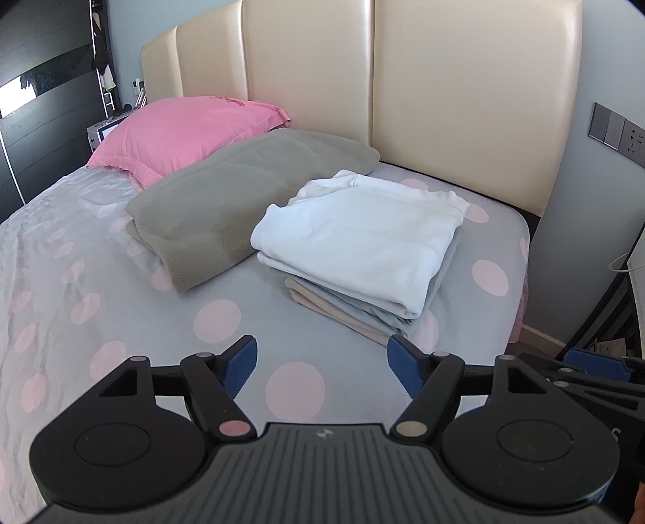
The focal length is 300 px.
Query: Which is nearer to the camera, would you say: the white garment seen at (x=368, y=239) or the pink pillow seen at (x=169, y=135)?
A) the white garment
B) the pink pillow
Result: A
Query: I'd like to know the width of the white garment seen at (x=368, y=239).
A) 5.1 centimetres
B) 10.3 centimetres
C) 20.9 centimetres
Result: C
